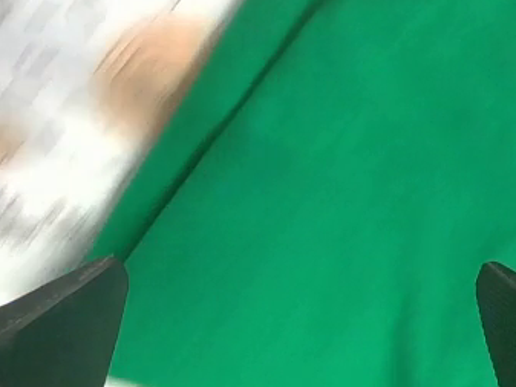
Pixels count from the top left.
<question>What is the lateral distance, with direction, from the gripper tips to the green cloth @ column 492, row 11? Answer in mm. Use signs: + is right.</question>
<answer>73</answer>
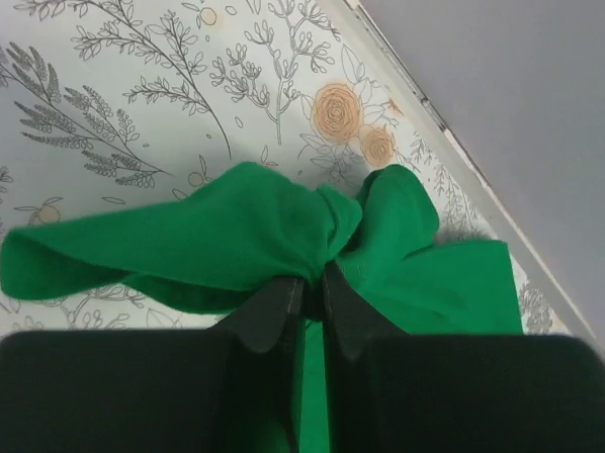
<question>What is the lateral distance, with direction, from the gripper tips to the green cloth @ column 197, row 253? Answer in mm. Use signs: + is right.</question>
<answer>-41</answer>
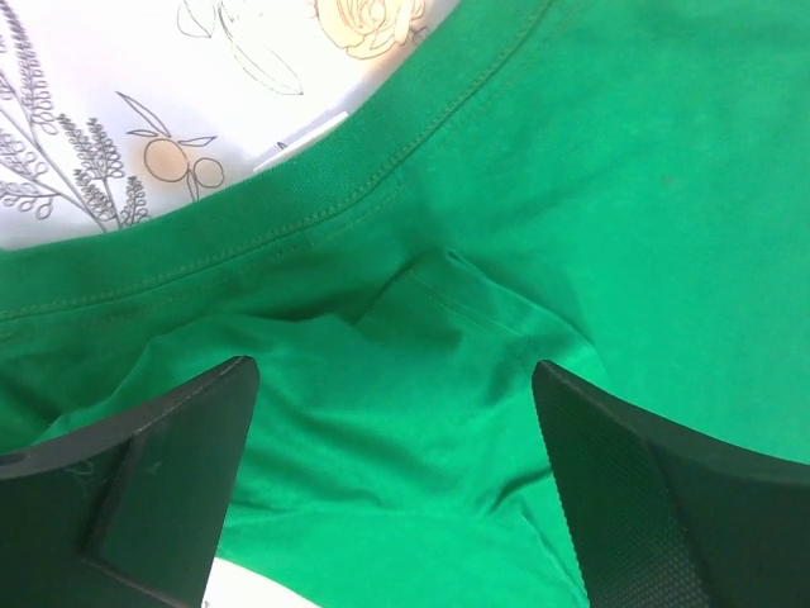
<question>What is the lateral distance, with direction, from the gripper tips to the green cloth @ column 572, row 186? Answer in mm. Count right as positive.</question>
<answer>62</answer>
